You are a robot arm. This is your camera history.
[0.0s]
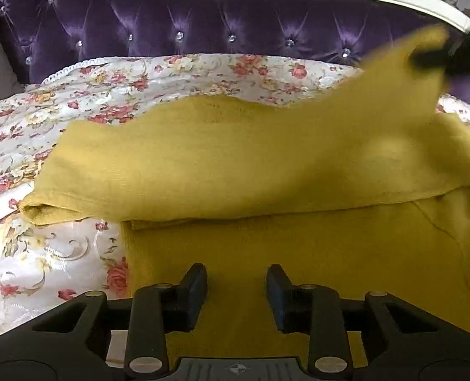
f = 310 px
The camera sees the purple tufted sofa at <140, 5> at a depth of 47.3 centimeters.
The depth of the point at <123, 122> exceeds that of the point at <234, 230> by 12.2 centimeters.
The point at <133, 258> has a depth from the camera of 15.9 centimeters.
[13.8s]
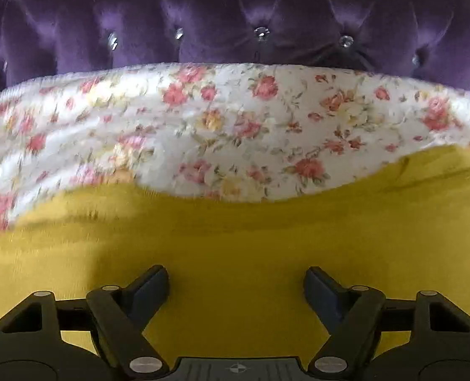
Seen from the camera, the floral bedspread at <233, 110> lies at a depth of 27.6 centimeters.
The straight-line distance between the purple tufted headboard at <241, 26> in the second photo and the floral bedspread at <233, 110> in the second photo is 12.1 centimeters.
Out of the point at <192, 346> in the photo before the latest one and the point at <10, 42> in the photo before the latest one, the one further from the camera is the point at <10, 42> in the photo before the latest one.
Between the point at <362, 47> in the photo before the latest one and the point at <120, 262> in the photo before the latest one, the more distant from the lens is the point at <362, 47> in the photo before the latest one.
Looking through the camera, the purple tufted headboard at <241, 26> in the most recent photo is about 31.8 centimeters away.
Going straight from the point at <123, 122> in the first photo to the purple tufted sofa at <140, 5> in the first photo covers 31.5 centimeters.
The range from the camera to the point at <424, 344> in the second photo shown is 6.0 centimeters.
